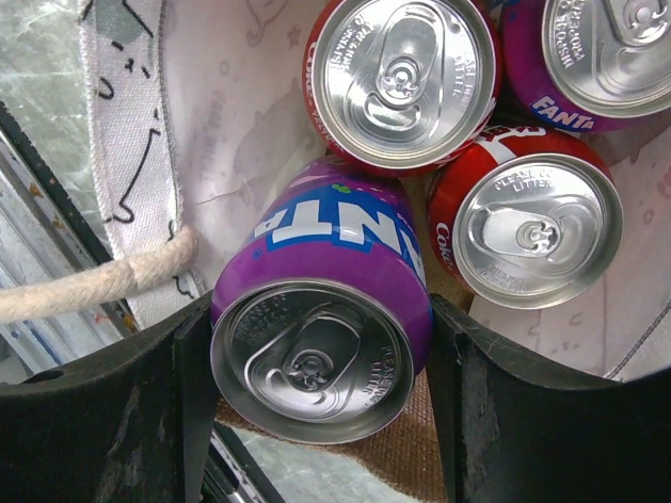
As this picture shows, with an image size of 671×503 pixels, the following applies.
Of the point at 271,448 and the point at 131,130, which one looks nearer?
the point at 131,130

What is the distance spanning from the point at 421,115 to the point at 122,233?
0.312 ft

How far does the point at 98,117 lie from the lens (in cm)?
11.1

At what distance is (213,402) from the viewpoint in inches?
4.63

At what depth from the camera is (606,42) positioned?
11.3 cm

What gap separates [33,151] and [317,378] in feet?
0.94

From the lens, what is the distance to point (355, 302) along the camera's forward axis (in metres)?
0.10

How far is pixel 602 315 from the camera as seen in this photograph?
14.2 cm

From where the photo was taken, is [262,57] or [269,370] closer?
[269,370]

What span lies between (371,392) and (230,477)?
0.31m

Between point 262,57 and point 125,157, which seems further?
point 262,57

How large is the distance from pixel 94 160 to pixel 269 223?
0.05m

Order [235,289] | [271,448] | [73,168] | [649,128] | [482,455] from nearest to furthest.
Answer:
[482,455]
[235,289]
[649,128]
[73,168]
[271,448]

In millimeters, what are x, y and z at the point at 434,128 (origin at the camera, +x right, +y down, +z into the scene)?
(30, -38, 127)

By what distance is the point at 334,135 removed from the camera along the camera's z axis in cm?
13.1

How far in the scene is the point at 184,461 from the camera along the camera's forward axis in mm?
93

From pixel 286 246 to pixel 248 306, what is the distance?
0.02 meters

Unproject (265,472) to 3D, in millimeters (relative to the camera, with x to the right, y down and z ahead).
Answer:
(-59, 185, 351)

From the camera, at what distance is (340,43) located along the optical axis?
12.1 centimetres

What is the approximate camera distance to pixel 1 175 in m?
0.28

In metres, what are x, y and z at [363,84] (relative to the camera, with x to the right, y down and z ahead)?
(0.008, -0.050, 0.124)

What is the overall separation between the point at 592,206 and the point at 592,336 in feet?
0.15

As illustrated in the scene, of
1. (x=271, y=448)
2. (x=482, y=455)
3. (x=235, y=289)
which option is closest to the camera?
(x=482, y=455)
